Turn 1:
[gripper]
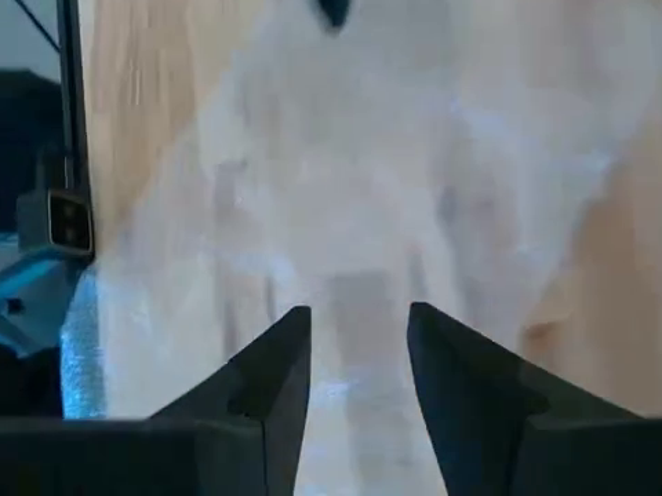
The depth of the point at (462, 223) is 33.5 centimetres.
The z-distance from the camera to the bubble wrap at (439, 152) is 34.3 centimetres.
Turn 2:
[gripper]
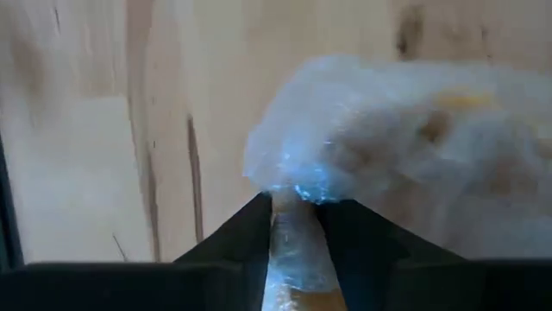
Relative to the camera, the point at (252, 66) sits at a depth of 16.3 centimetres.
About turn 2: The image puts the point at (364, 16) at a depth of 15.6 centimetres.
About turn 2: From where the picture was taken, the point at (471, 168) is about 12.8 centimetres away.
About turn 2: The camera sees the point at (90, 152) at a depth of 17.8 centimetres.
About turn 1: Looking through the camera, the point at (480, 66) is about 35.0 centimetres away.
